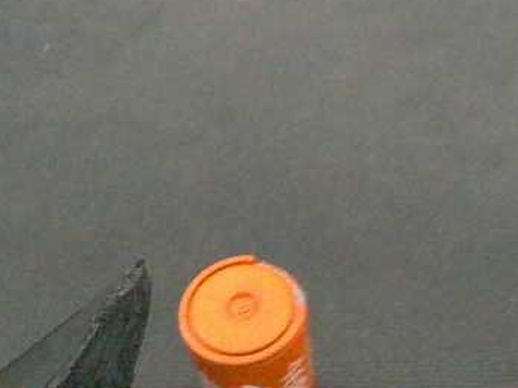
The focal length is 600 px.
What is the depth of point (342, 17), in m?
0.556
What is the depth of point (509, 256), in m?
0.334
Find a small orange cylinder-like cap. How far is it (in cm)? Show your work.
Location: (241, 318)
Edge pixels: (199, 374), (307, 333)
Apparent size = √((307 - 199)² + (374 - 333)²) = 116 px
True size ≈ 4.0 cm
Distance from the camera = focal length × true size / apparent size = 600 × 4.0 / 116 = 20.7 cm
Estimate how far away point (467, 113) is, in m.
0.436
